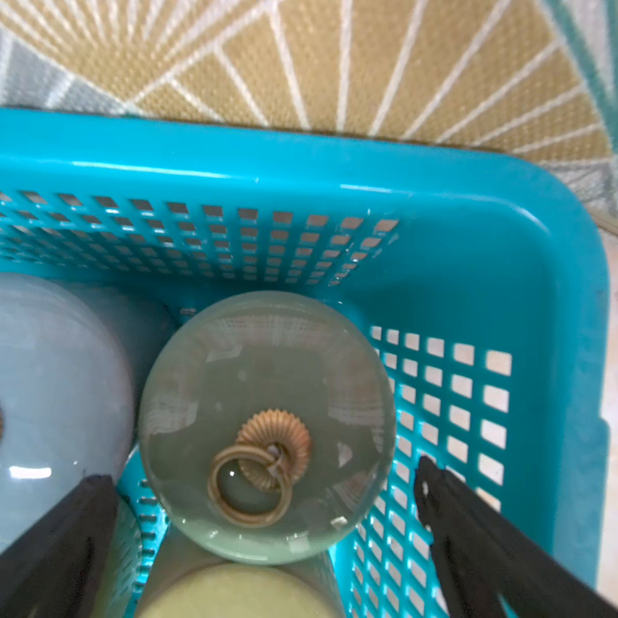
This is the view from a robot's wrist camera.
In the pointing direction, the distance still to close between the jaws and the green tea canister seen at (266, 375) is 20 millimeters.
